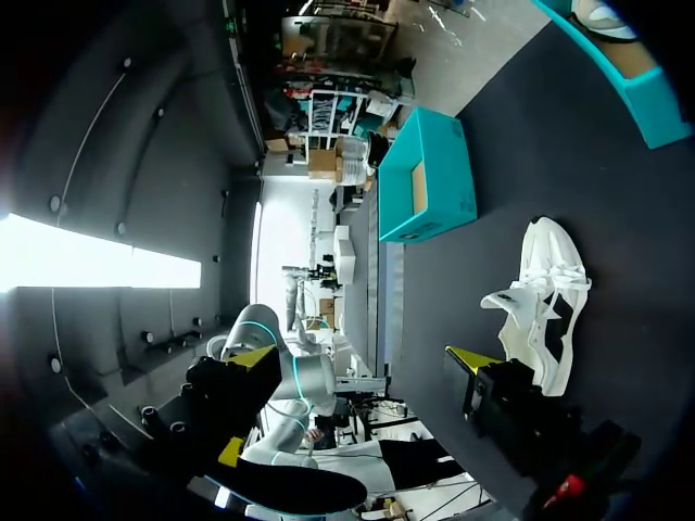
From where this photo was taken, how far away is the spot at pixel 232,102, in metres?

Roughly 2.477 metres.

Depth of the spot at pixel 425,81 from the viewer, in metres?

Roughly 2.074 metres.

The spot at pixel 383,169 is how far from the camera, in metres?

Roughly 0.823 metres.

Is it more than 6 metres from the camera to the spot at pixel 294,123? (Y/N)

N.

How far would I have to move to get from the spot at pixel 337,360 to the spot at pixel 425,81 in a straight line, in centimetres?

Roughly 482.4 centimetres.

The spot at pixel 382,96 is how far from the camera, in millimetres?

Roughly 2539 millimetres.

